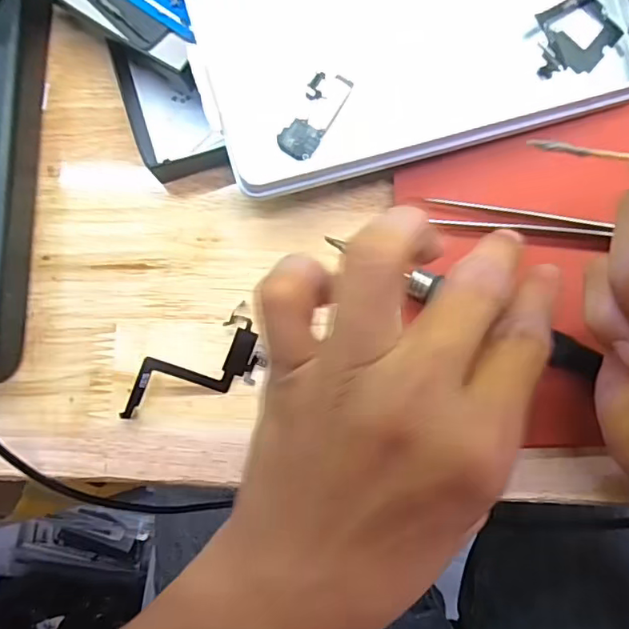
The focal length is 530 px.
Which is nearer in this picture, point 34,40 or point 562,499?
point 562,499

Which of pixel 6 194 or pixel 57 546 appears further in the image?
pixel 57 546

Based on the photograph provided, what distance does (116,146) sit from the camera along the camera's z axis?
10.58 inches

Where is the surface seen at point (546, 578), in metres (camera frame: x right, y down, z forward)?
(0.161, 0.183, 0.348)

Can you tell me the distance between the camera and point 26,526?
0.919 meters

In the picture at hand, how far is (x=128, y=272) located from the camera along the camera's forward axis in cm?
25.5

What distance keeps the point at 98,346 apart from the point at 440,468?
177mm

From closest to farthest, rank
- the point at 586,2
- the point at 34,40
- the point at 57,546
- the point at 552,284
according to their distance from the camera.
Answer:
the point at 552,284
the point at 586,2
the point at 34,40
the point at 57,546

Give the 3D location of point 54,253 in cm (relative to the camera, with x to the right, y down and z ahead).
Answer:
(-12.2, -2.8, 26.2)

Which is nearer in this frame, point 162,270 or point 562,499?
point 562,499

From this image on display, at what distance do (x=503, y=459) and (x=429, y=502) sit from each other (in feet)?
0.074

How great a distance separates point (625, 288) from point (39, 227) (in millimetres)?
251

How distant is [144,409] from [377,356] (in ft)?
0.443

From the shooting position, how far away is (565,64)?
0.239 m

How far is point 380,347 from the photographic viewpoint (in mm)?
151

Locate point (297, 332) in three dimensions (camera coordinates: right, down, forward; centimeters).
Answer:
(-0.5, 0.6, 16.0)

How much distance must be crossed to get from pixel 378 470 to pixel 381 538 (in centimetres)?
2.1

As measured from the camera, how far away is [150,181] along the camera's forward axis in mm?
264

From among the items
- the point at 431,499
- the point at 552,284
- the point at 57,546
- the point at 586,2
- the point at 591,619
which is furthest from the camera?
the point at 57,546

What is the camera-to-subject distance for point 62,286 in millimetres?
257

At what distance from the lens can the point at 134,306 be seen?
253mm

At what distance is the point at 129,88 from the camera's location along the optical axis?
267 millimetres
